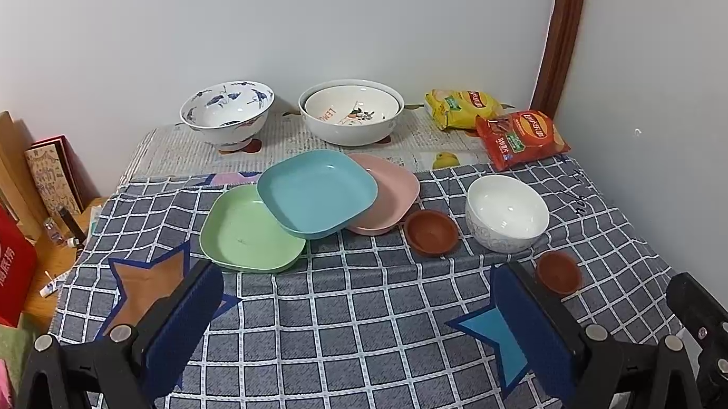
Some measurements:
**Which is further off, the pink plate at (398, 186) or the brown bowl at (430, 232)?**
The pink plate

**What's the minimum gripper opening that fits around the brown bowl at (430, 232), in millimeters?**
Roughly 72mm

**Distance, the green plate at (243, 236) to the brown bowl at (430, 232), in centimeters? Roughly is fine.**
Roughly 25cm

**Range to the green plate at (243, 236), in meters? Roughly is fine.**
Roughly 0.41m

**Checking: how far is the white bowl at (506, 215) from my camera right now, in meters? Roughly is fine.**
Roughly 0.44m

